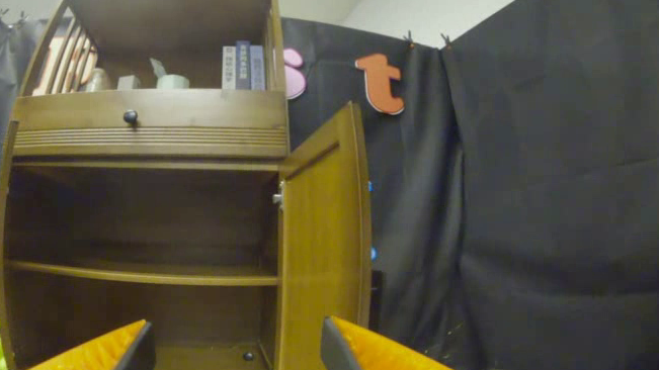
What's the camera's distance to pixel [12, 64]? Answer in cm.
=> Depth: 65.1 cm.
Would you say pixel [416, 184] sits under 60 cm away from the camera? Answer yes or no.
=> no
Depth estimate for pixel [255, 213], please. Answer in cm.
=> 87.3 cm from the camera.
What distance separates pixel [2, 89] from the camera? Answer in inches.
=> The camera is 23.9 in from pixel [2, 89].
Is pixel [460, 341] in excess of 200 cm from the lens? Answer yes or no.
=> no
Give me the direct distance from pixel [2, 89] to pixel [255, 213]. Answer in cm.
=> Straight line: 99.9 cm.
